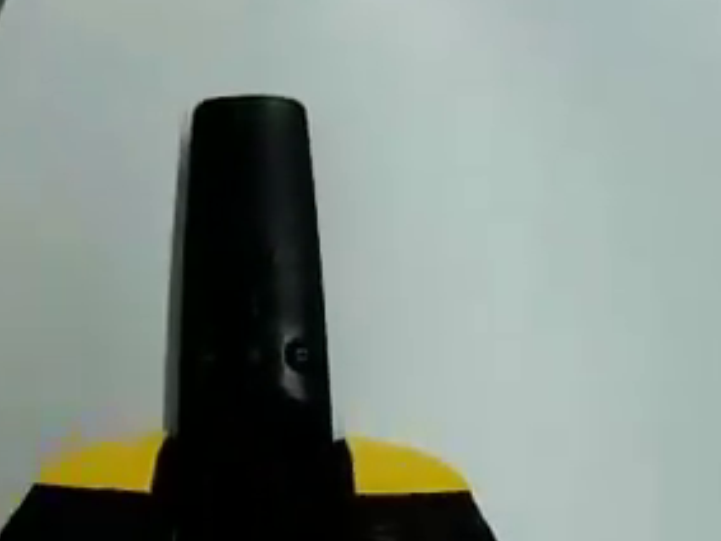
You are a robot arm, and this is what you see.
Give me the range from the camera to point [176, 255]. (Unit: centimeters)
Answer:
Looks like 15.6 centimeters.
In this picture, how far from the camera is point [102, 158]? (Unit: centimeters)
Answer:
I'd say 16.6 centimeters.
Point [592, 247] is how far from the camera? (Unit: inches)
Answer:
It's about 6.9 inches away.
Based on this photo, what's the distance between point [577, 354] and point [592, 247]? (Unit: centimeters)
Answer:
Just about 3.9 centimeters.
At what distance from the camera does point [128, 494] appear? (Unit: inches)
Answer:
Around 3.2 inches.
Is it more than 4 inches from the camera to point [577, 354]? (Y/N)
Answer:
Y
